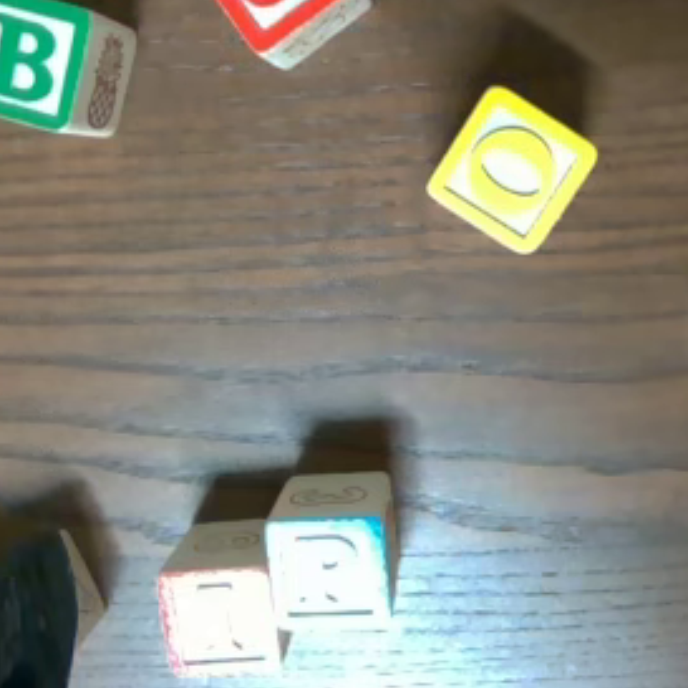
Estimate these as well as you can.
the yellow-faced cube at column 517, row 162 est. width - 2.9 centimetres.
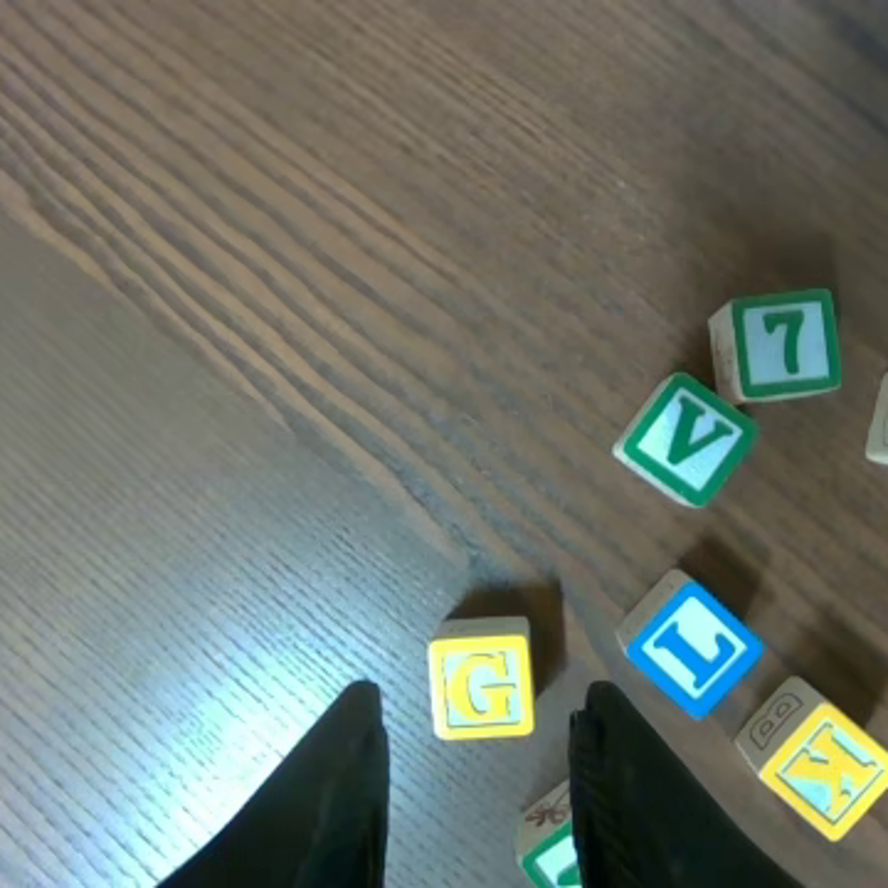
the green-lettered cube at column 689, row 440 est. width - 3.1 centimetres.
